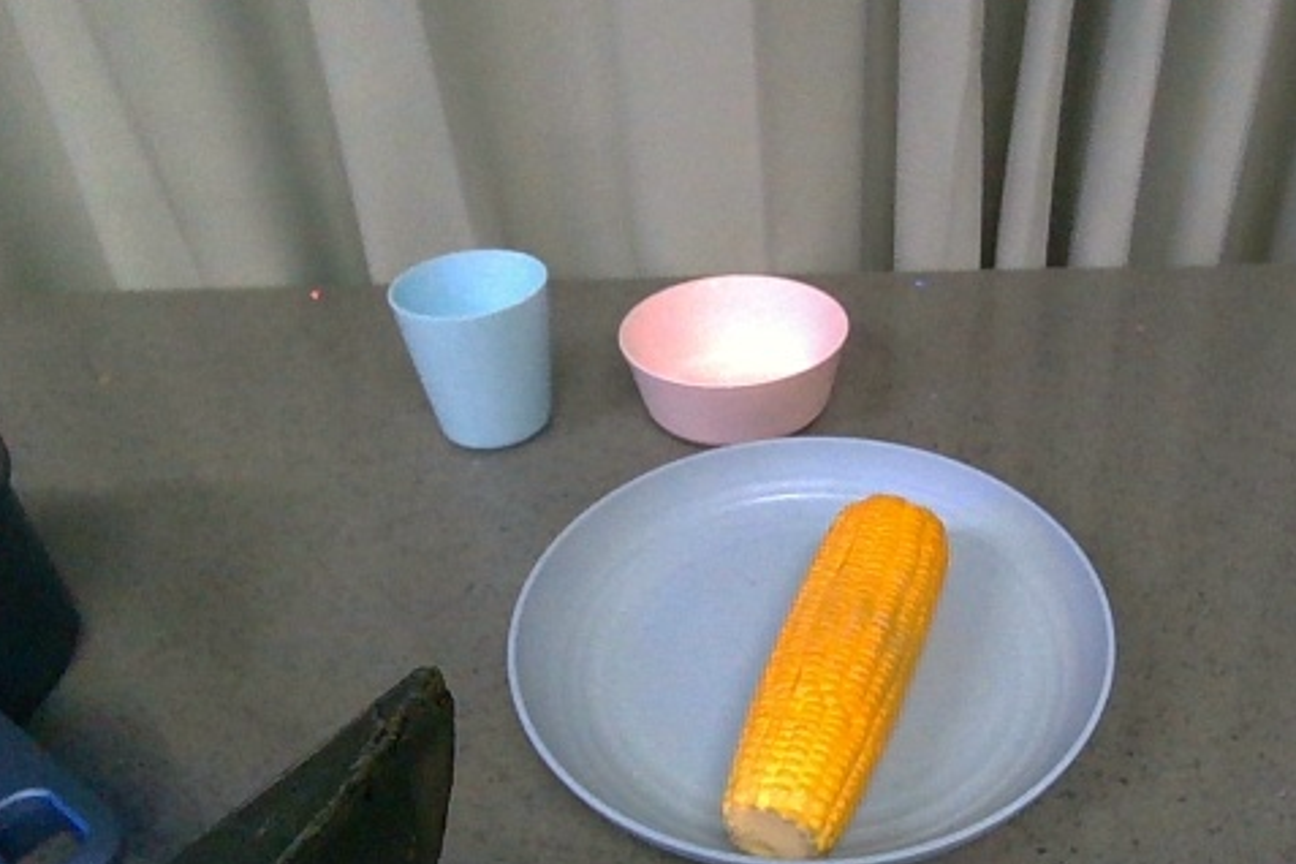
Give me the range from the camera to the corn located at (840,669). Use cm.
Roughly 35.4 cm.
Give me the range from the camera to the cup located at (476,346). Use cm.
Roughly 50.5 cm.
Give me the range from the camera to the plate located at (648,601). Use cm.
Roughly 44.0 cm.
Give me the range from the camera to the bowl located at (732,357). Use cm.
Roughly 59.9 cm.
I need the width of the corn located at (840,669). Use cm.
Around 4.6 cm, I'd say.
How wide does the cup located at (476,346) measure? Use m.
roughly 0.066 m
